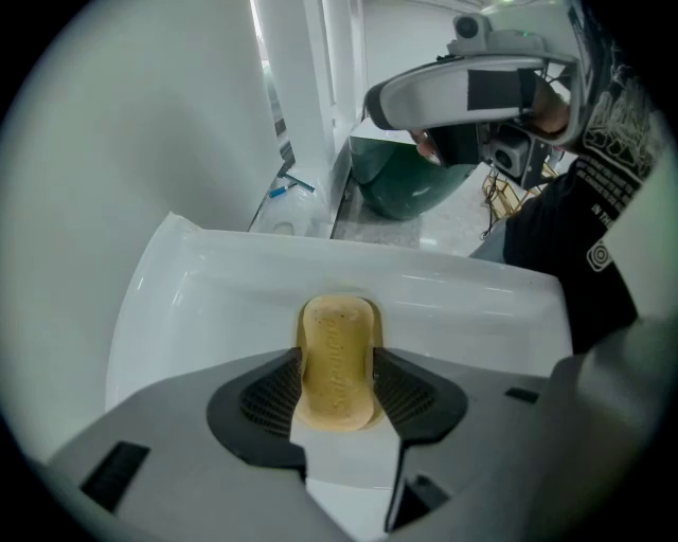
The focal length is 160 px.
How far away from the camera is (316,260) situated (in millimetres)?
139

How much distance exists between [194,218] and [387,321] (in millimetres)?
521

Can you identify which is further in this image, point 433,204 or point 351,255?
point 433,204

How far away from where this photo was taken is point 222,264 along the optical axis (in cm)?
15.6

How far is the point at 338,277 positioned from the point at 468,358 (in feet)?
0.420

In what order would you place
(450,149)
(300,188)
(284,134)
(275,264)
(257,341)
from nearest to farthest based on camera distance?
(450,149), (257,341), (275,264), (300,188), (284,134)

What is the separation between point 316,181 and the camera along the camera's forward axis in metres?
0.761

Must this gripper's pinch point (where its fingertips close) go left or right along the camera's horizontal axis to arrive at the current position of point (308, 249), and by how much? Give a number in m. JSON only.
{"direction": "left", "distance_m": 0.035}

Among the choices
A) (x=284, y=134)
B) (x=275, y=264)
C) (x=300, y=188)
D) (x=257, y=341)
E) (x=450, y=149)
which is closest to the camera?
(x=450, y=149)

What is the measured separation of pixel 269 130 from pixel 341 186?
2.283ft

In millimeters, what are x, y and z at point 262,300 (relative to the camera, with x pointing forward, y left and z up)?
(136, 70, -27)

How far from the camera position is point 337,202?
1130 millimetres

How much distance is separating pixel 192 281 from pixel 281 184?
30.59 inches

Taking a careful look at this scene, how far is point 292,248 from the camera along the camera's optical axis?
0.146m

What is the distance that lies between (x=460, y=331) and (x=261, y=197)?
0.840m

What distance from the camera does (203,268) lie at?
15.7 centimetres

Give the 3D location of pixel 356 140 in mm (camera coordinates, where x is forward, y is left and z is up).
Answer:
(687, -90, 669)

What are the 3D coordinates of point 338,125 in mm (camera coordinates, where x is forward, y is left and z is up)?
(1215, 4, 1382)

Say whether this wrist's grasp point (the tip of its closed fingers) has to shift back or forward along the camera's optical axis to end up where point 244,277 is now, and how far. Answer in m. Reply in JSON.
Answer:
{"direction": "forward", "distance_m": 0.038}

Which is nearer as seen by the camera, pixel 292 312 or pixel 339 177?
pixel 292 312

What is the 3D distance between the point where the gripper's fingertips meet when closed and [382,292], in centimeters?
4.8

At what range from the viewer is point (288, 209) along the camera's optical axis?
26.10 inches

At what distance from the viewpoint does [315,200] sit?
66.2 cm

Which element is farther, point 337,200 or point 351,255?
point 337,200

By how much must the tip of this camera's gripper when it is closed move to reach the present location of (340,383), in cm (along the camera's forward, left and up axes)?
(-0.7, 0.7, -3.0)

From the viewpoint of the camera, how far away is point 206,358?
0.122m

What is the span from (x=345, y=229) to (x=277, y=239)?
1.112 metres
